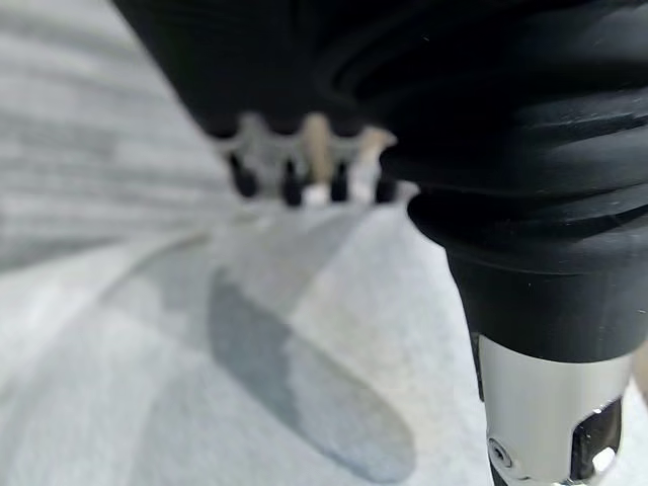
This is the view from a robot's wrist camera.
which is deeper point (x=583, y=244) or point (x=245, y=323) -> Point (x=245, y=323)
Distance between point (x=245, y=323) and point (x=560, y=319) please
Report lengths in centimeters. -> 24.5cm
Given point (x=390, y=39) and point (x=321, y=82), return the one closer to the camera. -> Point (x=390, y=39)
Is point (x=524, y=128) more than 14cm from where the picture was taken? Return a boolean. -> False
